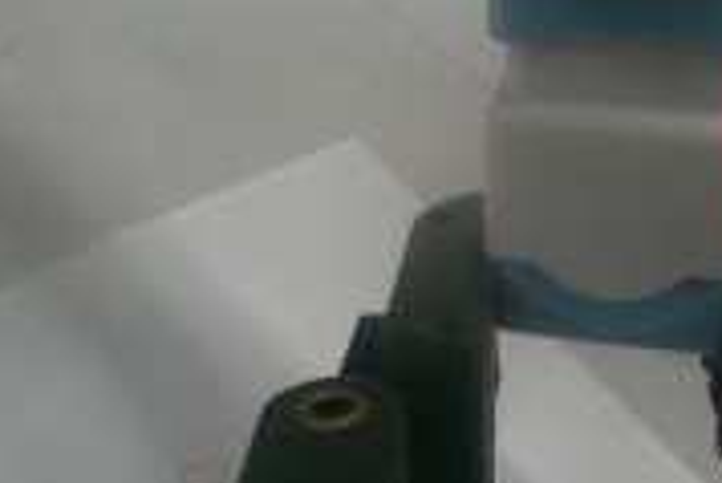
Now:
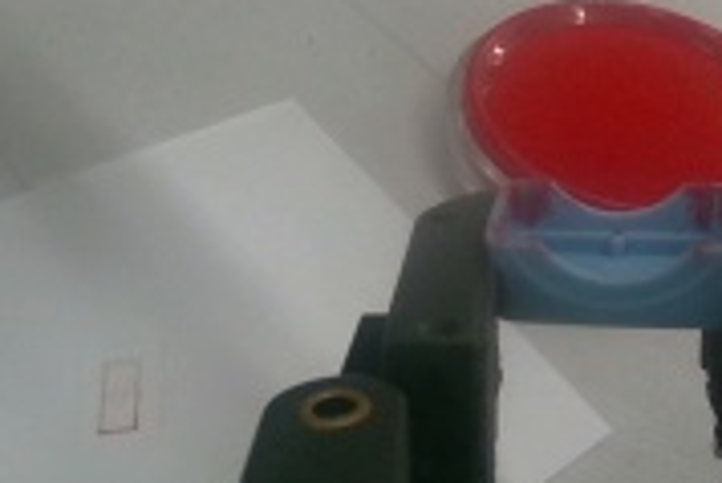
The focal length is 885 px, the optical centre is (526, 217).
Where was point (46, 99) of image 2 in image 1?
[81, 140]
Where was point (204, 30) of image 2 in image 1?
[249, 55]
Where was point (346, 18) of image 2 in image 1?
[402, 40]
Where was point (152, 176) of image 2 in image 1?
[209, 234]
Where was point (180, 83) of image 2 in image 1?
[229, 119]
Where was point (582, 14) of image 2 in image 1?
hidden
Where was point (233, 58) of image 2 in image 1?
[284, 89]
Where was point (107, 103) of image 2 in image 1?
[150, 145]
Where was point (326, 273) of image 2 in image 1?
hidden
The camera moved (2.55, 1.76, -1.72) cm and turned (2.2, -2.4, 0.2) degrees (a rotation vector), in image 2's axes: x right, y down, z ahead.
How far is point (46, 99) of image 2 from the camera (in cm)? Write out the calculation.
Match in image 1: (81, 140)
Lens distortion: small
With the camera's turn undone = (81, 140) rotated by (-2.2, 2.4, -0.2) degrees = (127, 177)
Shift in x = 127 − 46 = 81 px
Pixels from centre = 127 − 526 = -399 px
Depth = (focal length × move right − pixels from centre × move ahead) ÷ shift = (885 × 2.55 − (-399) × (-1.72)) ÷ 81 = (2256.75 − 686.28) ÷ 81 = 1570.47 ÷ 81 = 19.4 cm
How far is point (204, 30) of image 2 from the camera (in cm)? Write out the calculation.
Match in image 1: (249, 55)
Lens distortion: small
With the camera's turn undone = (249, 55) rotated by (-2.2, 2.4, -0.2) degrees = (290, 93)
Shift in x = 290 − 204 = 86 px
Pixels from centre = 290 − 526 = -236 px
Depth = (focal length × move right − pixels from centre × move ahead) ÷ shift = (885 × 2.55 − (-236) × (-1.72)) ÷ 86 = (2256.75 − 405.92) ÷ 86 = 1850.83 ÷ 86 = 21.5 cm
